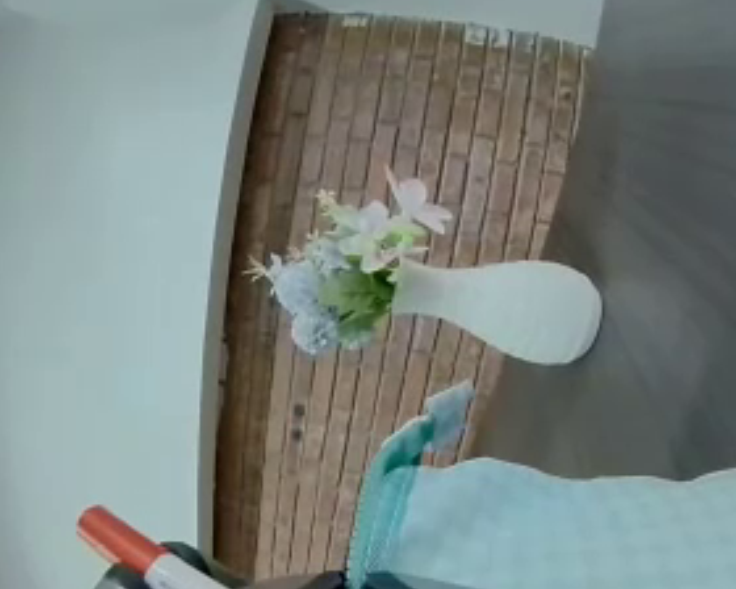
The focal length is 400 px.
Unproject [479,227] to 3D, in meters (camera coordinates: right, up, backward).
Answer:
(0.265, 0.165, -0.948)

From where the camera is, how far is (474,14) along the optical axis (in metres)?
0.906

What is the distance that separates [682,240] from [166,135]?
1.065 meters

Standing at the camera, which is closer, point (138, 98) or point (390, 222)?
point (390, 222)

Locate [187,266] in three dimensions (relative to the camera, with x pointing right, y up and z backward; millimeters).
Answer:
(-436, 78, -930)

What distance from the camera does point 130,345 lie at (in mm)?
960

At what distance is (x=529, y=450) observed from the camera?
45.7 centimetres

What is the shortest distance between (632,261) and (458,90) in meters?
0.795

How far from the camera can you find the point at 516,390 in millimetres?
586

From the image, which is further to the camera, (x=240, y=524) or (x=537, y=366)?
(x=240, y=524)

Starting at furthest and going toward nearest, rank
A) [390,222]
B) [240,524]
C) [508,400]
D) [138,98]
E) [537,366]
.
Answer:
1. [240,524]
2. [138,98]
3. [508,400]
4. [537,366]
5. [390,222]

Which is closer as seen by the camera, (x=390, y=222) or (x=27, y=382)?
(x=390, y=222)

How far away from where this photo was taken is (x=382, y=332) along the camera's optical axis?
0.986 meters

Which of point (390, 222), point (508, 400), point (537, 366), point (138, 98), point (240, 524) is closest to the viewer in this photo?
point (390, 222)

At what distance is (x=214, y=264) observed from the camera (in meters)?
0.931

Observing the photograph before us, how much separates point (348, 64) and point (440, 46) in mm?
234

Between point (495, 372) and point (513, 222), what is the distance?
1.198 feet

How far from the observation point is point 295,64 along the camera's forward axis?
101.7 centimetres

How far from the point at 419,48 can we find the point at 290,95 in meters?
0.347

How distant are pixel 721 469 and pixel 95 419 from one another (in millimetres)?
1315

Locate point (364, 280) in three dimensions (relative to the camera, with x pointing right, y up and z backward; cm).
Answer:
(-0.4, 1.3, -35.6)

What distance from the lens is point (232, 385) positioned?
1052 millimetres

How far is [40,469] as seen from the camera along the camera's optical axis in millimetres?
1031
